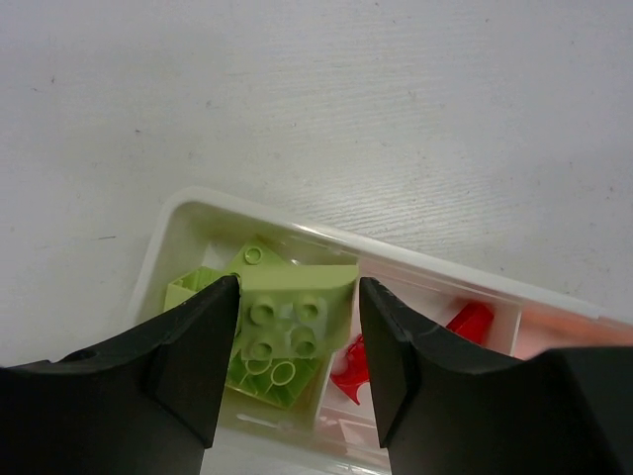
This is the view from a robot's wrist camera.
How much distance separates the camera from the point at (x=101, y=333) (cm)? Format: JSON
Answer:
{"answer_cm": 21.2}
Say whether the point at (x=457, y=297) sits closer to the lens than the point at (x=199, y=222) does. Format: JSON
Answer:
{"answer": false}
i need the depth for the point at (x=8, y=213)
(Unit: cm) Format: JSON
Answer:
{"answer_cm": 21.5}
The point at (x=197, y=314) is how far from the camera (cm)? Format: JSON
Answer:
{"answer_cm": 10.3}
Give me the depth of the point at (x=17, y=314). (Unit: cm) Format: JSON
Answer:
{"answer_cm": 20.9}
Please compute the straight-line distance between the point at (x=8, y=213) and the point at (x=101, y=333). (Unit: cm) Format: JSON
Answer:
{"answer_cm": 8.6}
